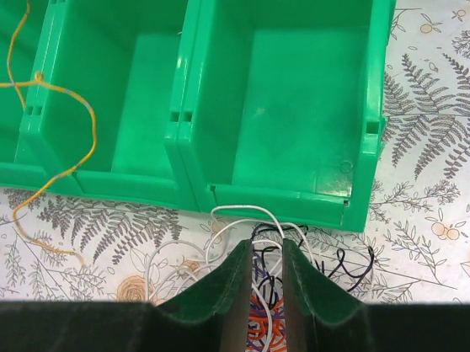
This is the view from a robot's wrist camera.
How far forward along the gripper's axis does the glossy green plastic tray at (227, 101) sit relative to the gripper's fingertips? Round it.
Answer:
0.14 m
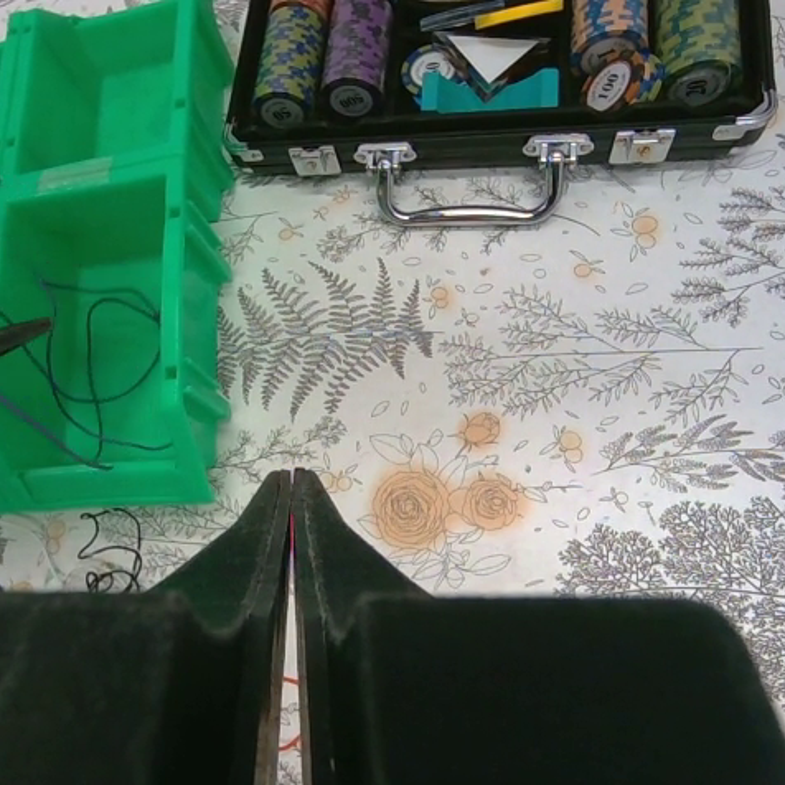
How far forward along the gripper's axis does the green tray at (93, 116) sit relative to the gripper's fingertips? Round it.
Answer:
0.39 m
